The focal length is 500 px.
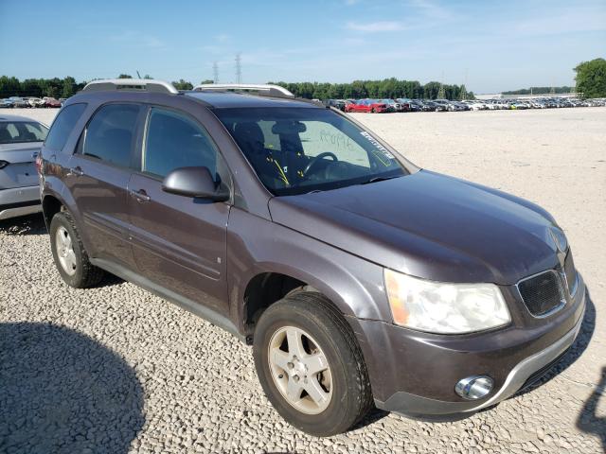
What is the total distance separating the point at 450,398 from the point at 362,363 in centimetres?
43

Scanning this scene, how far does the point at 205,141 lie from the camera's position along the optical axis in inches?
129

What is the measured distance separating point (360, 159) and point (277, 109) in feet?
2.39

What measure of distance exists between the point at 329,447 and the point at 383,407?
0.45m

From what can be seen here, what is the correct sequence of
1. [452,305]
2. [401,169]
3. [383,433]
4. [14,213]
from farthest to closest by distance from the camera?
[14,213] → [401,169] → [383,433] → [452,305]

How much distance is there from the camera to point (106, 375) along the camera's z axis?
3301 millimetres

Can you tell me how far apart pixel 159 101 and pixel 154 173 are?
550mm

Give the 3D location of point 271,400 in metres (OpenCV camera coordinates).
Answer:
(-0.18, 1.01, 2.88)

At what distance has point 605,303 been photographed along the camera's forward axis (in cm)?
430

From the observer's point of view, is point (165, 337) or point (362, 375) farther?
point (165, 337)

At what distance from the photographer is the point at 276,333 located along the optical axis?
2.75 metres

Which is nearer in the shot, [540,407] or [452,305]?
[452,305]

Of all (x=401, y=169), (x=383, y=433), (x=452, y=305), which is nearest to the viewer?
(x=452, y=305)

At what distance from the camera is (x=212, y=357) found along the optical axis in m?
3.54

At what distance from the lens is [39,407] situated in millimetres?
2969

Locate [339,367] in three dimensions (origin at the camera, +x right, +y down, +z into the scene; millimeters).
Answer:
(179, 689, 2430)

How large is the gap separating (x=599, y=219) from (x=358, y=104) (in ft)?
148

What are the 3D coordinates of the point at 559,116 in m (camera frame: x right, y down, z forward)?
(19.03, -8.20, 36.84)

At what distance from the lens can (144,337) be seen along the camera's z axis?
3.84m

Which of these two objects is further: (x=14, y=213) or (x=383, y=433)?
(x=14, y=213)

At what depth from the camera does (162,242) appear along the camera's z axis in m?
3.42

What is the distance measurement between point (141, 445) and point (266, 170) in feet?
5.57

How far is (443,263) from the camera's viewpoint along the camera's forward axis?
2.31 meters
